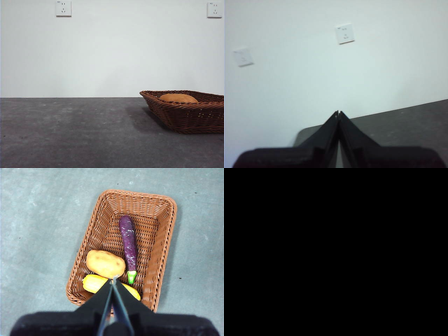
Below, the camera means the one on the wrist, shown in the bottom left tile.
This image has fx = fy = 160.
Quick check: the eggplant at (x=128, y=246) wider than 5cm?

No

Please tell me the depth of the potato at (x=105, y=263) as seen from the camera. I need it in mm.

The potato at (x=105, y=263) sits about 342mm away.

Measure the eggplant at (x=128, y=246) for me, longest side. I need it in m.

It comes to about 0.156m.

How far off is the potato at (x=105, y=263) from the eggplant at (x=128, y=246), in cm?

Straight line: 7.1cm.

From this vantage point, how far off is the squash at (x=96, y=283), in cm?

That's 34.8cm.

